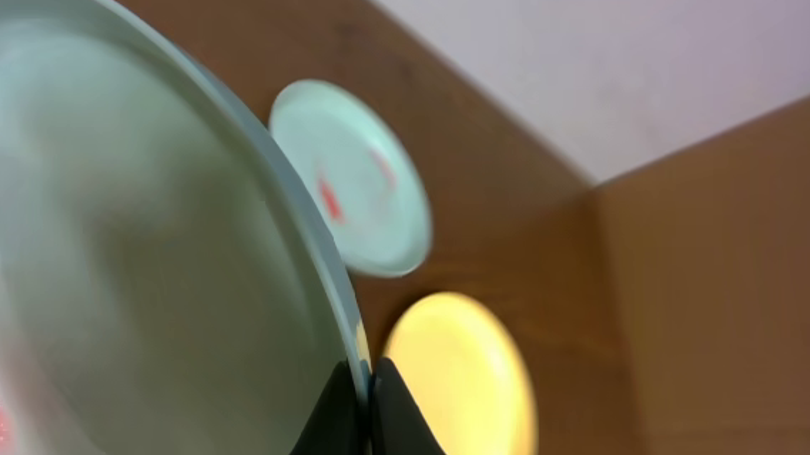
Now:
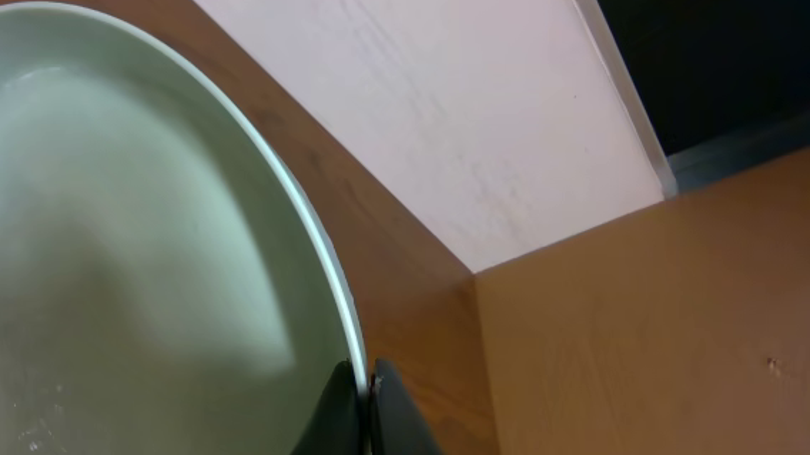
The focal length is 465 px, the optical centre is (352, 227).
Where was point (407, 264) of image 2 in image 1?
[517, 181]
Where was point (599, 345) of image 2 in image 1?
[763, 263]
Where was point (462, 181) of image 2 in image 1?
[582, 79]
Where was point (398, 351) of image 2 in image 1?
[510, 276]
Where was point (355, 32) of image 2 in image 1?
out of view
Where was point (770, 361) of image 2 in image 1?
out of view
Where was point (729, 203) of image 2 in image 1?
out of view
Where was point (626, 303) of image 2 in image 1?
[806, 210]
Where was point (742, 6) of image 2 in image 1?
out of view
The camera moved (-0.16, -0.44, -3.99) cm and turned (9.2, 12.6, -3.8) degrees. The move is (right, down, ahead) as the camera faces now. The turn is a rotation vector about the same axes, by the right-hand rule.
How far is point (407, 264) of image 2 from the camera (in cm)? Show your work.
Match in image 1: (517, 181)
Lens distortion: small
Without the rotation = (517, 181) rotated by (-9.2, -12.6, 3.8) degrees = (408, 264)
Disparity in x = 408 - 407 = 1 px, too small to triangulate
Estimated depth ~ 72.7 cm
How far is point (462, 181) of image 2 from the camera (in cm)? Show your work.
Match in image 1: (582, 79)
Lens distortion: small
Without the rotation = (582, 79) rotated by (-9.2, -12.6, 3.8) degrees = (466, 177)
Disparity in x = 466 - 462 = 4 px, too small to triangulate
Estimated depth ~ 77.4 cm
